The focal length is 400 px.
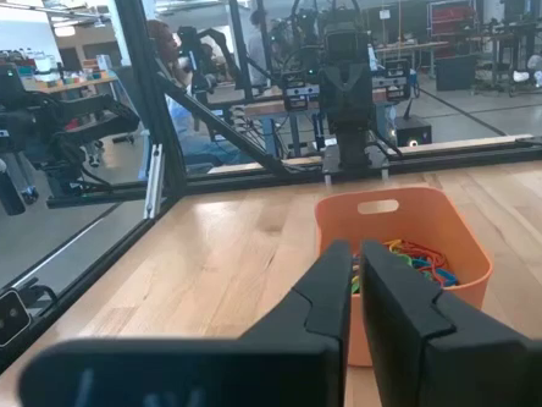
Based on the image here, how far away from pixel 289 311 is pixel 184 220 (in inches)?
25.32

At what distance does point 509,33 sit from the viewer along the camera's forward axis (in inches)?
142.51

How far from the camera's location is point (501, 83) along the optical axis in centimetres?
374.2

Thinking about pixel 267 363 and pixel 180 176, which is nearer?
pixel 267 363

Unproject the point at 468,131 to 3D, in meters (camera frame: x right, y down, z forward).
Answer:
(1.511, -0.553, 2.892)

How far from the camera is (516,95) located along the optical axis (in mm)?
3652

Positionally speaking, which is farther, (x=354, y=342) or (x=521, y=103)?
(x=521, y=103)

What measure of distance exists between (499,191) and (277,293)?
396mm

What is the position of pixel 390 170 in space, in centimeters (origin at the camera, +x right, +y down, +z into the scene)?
(22.2, -6.2, 72.2)

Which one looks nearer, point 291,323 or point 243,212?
point 291,323

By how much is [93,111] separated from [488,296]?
747 millimetres

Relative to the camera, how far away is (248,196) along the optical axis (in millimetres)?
758

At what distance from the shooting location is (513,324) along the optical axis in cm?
32.3

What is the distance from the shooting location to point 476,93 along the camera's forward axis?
379.9 cm

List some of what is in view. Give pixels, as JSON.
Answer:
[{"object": "bands", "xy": [416, 258]}]

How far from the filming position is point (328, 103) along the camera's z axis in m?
0.560

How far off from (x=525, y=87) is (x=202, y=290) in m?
4.344

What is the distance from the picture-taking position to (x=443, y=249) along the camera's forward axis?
1.316 ft
